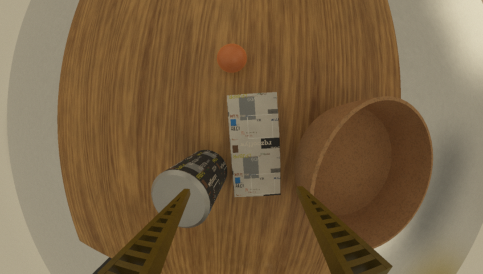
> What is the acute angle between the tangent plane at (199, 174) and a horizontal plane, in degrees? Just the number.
90
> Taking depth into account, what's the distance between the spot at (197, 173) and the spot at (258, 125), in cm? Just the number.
10.8
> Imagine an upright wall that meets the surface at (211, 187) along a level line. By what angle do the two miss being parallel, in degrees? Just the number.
0
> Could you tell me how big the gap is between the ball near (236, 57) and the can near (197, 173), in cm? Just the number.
11.8
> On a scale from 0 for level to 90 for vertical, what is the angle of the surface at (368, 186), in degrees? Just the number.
0
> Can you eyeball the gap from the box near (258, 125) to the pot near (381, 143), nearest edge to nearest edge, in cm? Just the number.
2.4
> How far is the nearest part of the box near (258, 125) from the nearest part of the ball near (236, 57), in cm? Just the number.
3.4
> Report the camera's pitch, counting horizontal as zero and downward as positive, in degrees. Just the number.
83
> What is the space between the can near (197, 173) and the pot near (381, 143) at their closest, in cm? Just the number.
10.0
